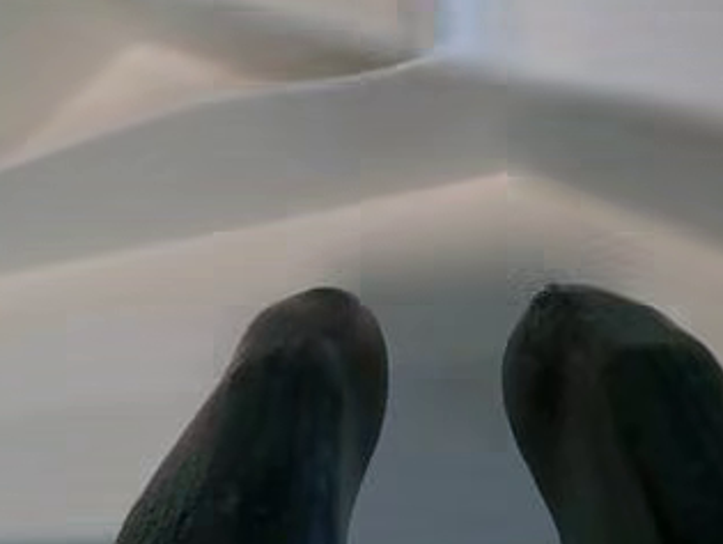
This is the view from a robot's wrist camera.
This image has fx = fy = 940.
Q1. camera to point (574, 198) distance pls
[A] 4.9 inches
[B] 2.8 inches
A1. A

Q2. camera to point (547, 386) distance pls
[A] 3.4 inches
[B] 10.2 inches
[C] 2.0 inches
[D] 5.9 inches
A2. A

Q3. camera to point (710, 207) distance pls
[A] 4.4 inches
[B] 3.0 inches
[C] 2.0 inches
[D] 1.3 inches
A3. A

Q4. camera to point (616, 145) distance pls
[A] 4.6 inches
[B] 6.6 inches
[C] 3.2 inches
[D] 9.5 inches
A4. A

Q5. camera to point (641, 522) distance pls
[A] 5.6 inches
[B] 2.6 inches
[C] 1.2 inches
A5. B

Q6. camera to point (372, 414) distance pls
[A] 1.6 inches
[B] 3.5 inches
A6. B

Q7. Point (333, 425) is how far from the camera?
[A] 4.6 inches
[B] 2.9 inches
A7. B

